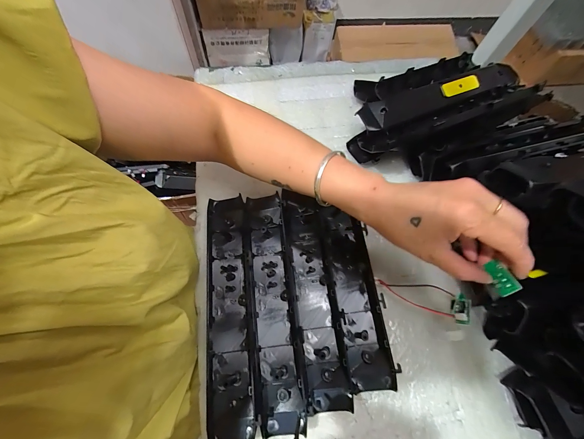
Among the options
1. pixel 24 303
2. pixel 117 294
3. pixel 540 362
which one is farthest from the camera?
pixel 540 362

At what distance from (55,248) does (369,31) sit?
5.160ft

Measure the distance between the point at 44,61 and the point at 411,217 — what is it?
261 millimetres

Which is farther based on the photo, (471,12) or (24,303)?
(471,12)

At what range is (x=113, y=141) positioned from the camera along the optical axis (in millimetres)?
210

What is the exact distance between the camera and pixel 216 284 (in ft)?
1.064

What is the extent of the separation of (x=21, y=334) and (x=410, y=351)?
34.7 centimetres

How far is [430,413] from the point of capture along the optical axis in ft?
0.939

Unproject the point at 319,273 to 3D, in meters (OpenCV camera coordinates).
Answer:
(0.036, 0.072, 0.337)

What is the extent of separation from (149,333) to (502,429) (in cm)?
38.7

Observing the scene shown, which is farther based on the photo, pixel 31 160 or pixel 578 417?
pixel 578 417

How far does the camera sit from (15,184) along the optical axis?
0.137 meters

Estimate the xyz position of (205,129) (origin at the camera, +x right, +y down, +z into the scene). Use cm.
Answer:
(-8.9, -9.1, 26.0)

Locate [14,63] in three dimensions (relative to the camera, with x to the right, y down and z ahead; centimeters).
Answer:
(-15.0, -8.5, 13.8)

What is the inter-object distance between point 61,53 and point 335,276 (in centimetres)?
31.7

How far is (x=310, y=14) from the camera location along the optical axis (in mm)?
1440

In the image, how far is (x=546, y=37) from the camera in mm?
1221

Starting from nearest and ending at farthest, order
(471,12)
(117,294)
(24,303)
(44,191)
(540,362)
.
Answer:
(24,303) < (44,191) < (117,294) < (540,362) < (471,12)

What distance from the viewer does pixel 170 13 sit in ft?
3.861

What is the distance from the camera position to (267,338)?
30.3 cm

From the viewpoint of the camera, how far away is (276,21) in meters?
1.298

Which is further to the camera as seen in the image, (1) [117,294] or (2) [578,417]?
(2) [578,417]

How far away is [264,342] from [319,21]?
1676 millimetres
